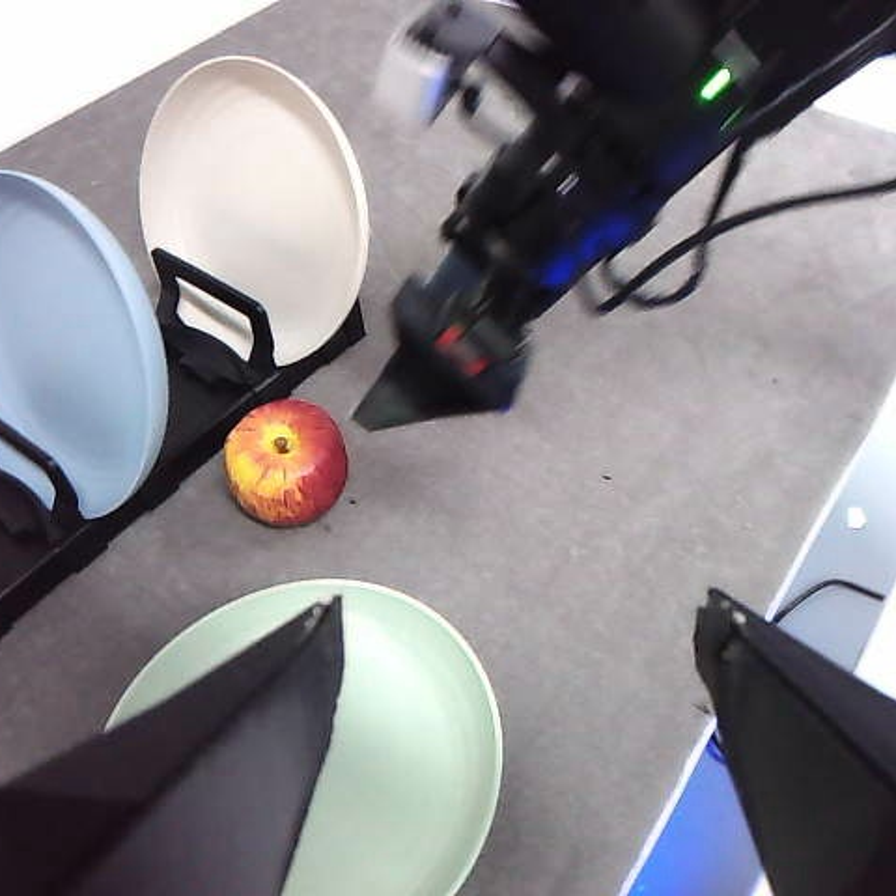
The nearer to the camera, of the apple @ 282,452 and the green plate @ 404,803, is the green plate.
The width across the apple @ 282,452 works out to 7 cm.
